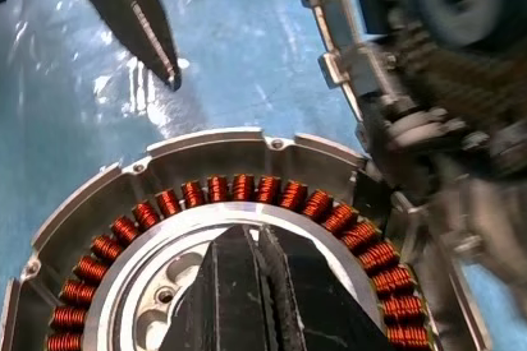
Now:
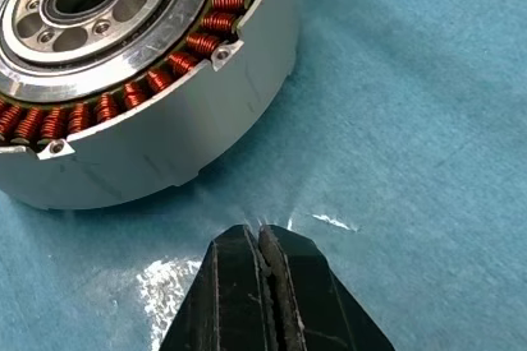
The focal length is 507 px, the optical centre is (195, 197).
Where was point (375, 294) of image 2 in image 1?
out of view
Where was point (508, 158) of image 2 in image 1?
out of view
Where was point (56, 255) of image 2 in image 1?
out of view
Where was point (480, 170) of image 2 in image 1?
out of view
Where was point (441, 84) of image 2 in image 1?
out of view
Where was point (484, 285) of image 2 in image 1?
out of view
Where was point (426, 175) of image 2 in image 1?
out of view
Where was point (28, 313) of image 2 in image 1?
out of view
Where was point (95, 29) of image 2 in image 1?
out of view
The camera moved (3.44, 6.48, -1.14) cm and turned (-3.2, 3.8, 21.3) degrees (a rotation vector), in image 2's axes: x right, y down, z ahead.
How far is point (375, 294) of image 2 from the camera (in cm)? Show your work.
Same point in image 1: out of view, so can't triangulate
Depth ≈ 9.5 cm
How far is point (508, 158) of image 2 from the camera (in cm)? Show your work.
Same point in image 1: out of view, so can't triangulate
Depth ≈ 9.9 cm
